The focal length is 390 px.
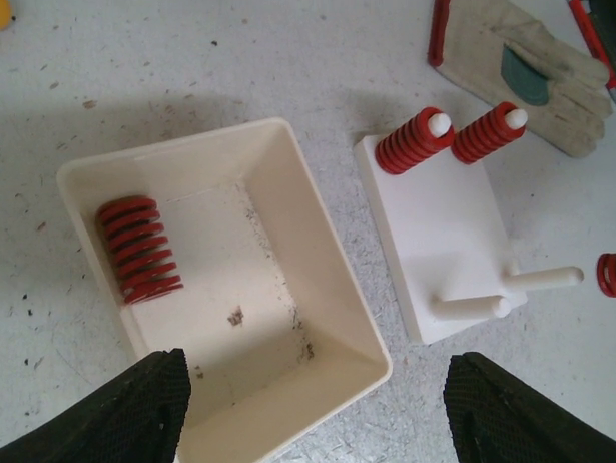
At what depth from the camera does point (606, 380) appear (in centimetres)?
36.8

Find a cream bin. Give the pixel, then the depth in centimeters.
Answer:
[332,294], 21.8 centimeters

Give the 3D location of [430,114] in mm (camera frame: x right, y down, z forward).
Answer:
(80, -76, 254)

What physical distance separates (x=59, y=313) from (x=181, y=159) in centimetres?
10.5

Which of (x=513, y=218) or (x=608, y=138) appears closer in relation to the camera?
(x=513, y=218)

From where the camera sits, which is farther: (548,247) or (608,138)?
(608,138)

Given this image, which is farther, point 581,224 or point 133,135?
point 581,224

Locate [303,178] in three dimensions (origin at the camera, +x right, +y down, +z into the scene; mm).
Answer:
(-2, -27, 205)

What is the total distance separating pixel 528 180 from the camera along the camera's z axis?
0.386 meters

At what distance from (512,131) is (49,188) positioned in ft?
1.009

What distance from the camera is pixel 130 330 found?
0.167m

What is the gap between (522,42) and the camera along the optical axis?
1.340ft

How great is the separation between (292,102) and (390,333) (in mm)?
186

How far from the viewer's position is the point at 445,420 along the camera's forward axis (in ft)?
0.935

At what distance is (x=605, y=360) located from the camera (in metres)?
0.374

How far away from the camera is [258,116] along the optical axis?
28.1 cm

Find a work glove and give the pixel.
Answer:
(523, 73)

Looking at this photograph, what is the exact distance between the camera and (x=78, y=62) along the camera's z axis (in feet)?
0.787

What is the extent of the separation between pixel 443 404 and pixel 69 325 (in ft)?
0.835
